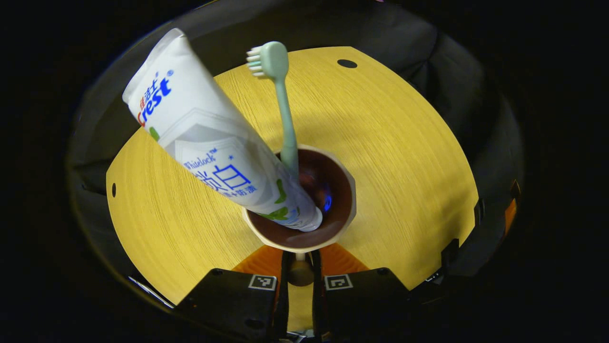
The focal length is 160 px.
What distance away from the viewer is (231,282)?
0.055m

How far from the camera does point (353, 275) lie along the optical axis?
66 mm
